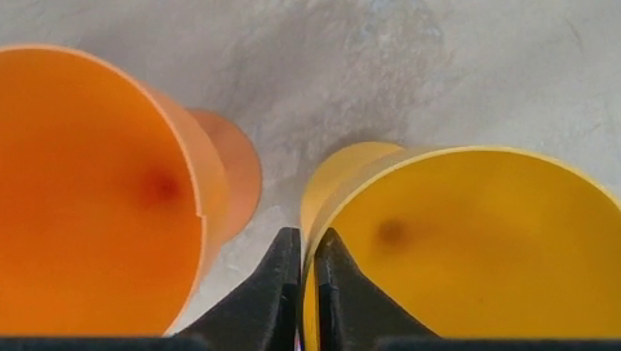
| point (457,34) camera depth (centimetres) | 29.5 |
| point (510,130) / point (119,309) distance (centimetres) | 21.6 |
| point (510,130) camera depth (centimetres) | 29.7 |
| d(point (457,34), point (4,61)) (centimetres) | 22.5 |
